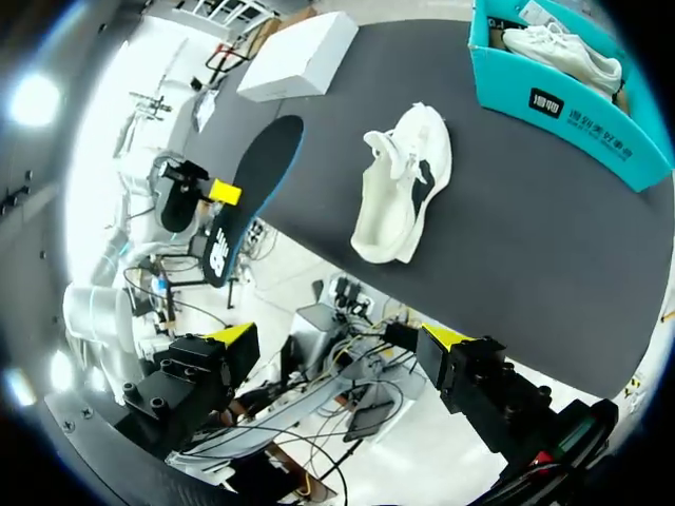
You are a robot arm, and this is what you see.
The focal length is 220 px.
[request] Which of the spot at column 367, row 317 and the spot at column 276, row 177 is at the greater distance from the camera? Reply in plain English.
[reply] The spot at column 367, row 317, it's more distant.
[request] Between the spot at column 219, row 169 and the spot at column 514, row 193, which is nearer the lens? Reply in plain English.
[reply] the spot at column 514, row 193
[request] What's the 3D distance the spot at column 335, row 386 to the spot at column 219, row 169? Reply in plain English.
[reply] Straight line: 43.8 inches.
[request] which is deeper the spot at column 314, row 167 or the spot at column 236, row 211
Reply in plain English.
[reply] I think the spot at column 314, row 167.
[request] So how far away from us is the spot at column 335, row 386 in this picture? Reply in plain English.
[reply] 35.8 inches from the camera.
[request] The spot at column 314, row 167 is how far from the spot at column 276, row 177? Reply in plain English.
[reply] Estimated: 11.3 inches.
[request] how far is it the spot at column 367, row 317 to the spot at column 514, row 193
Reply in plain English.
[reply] About 38.4 inches apart.
